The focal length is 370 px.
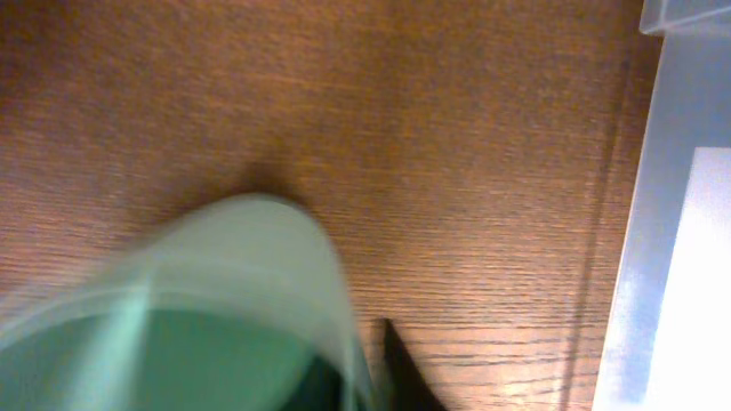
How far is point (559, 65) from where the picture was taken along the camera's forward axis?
0.141 m

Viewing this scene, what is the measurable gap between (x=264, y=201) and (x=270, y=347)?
61 mm

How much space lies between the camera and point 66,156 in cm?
13.8

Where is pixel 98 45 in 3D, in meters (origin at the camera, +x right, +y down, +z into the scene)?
(-0.096, -0.058, 0.132)

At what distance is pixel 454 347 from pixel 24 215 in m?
0.180

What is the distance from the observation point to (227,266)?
146 millimetres

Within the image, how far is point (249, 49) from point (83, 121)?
6.7 cm

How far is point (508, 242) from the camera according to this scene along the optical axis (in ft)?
0.502

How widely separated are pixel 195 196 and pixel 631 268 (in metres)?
0.183

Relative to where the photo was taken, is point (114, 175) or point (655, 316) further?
point (655, 316)

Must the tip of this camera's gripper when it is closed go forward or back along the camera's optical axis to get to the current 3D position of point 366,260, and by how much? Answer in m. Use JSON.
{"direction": "forward", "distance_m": 0.056}

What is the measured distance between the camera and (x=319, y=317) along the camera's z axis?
15.2 cm

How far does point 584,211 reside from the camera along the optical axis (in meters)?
0.152

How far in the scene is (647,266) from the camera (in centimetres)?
15.7

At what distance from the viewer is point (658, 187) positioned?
5.93 inches

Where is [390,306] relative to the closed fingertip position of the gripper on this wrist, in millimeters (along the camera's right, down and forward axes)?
(11, 8, 60)

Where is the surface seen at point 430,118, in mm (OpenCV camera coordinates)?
(24, -34, 142)

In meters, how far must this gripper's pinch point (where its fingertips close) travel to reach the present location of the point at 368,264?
0.057

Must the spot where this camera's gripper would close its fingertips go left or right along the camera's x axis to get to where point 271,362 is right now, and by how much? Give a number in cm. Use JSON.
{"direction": "left", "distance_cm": 3.9}

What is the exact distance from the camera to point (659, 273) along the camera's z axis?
0.519 ft

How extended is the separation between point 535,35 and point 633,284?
4.44 inches

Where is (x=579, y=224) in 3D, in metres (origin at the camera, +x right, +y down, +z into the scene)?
(0.088, 0.007, 0.153)

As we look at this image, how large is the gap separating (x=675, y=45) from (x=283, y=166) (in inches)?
6.19

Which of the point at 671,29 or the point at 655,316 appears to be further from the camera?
the point at 655,316
